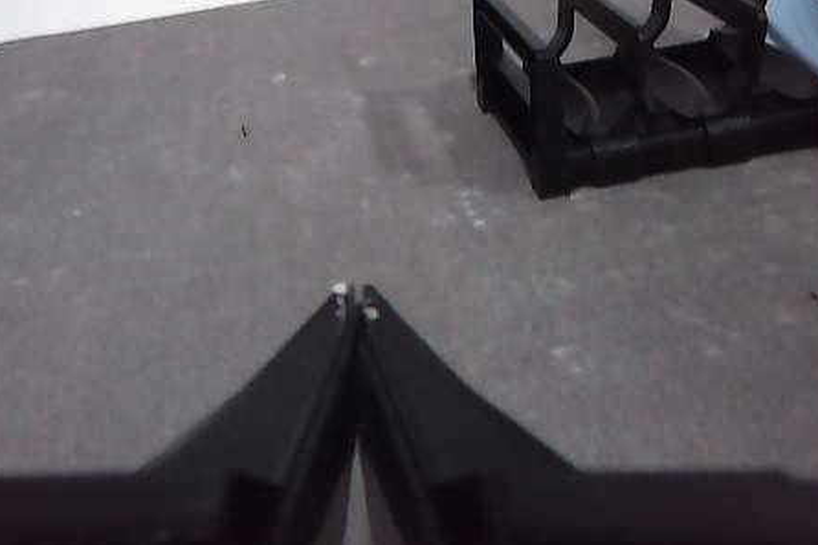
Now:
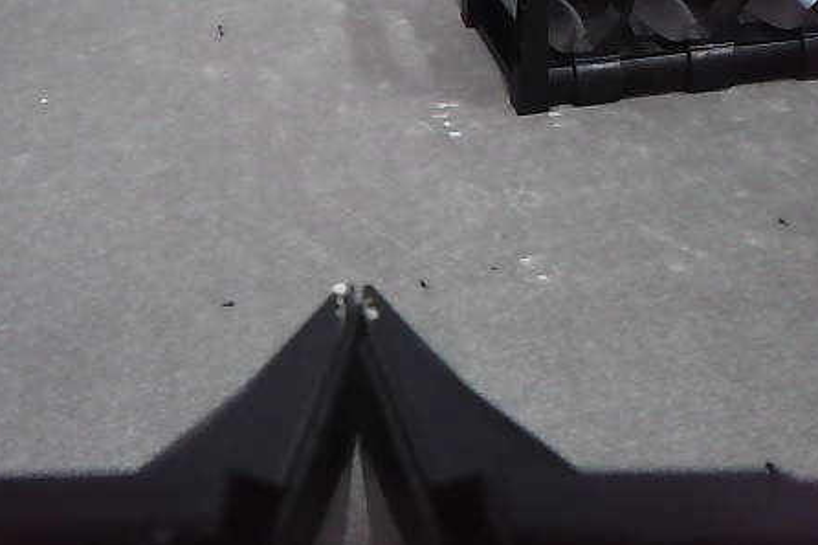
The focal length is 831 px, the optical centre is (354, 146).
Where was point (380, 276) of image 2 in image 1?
hidden
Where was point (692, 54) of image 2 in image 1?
[708, 129]
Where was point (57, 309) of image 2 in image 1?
[95, 426]
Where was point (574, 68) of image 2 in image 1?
[592, 150]
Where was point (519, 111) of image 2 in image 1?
[541, 195]
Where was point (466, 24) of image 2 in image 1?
[483, 110]
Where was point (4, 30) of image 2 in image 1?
[37, 144]
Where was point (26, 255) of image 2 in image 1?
[63, 372]
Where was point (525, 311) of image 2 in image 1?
[560, 404]
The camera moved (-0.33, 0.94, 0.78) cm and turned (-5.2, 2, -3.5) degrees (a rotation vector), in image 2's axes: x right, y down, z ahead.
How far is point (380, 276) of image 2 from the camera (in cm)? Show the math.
In image 1: hidden, so can't triangulate
Estimated depth ≈ 31.2 cm
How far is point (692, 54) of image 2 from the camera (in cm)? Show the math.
In image 1: (708, 129)
Lens distortion: small
With the camera's turn undone = (708, 129) rotated by (5.2, -2, 3.5) degrees = (678, 75)
Disparity in y = 75 - 54 = 21 px
Pixels from centre = 75 - 146 = -71 px
Depth = (focal length × move down - pixels from centre × move ahead) / disparity = (831 × 0.94 - (-71) × 0.78) / 21 = (781.14 - (-55.38)) / 21 = 836.52 / 21 = 39.8 cm
